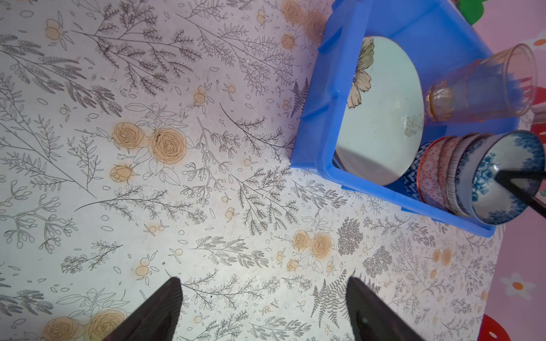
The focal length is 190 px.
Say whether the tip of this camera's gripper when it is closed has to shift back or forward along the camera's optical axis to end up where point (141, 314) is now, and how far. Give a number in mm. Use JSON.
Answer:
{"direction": "back", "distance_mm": 24}

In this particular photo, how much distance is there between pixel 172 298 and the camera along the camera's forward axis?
0.08 meters

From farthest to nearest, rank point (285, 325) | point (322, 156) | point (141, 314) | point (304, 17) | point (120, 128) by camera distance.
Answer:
point (285, 325) → point (304, 17) → point (120, 128) → point (322, 156) → point (141, 314)

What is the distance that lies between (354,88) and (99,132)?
320 mm

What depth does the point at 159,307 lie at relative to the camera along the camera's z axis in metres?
0.07

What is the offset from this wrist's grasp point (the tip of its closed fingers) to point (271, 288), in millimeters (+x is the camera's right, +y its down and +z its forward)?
(10, 101, 190)

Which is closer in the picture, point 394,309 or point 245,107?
point 245,107

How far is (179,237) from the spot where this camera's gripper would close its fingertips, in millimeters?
176

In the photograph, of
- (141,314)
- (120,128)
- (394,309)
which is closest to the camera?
(141,314)

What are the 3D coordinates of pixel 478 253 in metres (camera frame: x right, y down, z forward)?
(0.550, 0.177, 0.491)

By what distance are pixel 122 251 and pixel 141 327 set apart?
0.19 meters

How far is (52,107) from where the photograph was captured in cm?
18.7

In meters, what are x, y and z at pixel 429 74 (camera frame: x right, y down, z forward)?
(0.279, -0.167, 0.324)

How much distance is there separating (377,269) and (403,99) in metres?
0.29

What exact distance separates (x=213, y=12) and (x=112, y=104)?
6.12 inches

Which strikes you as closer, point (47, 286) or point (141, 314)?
point (141, 314)

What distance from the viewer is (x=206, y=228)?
246 mm

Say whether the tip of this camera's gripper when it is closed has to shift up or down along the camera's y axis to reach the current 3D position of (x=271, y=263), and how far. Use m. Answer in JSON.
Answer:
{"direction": "down", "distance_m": 0.066}

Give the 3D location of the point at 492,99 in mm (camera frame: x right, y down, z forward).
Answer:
(293, -97, 247)

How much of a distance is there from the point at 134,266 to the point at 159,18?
0.26m

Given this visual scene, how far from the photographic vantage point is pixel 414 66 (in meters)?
0.29

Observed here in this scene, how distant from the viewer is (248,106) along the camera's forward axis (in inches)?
10.06

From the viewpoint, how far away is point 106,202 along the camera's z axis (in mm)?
207

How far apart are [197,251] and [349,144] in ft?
0.81

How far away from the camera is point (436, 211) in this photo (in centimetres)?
25.4

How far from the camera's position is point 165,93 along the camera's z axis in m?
0.22

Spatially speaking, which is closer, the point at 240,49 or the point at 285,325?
the point at 240,49
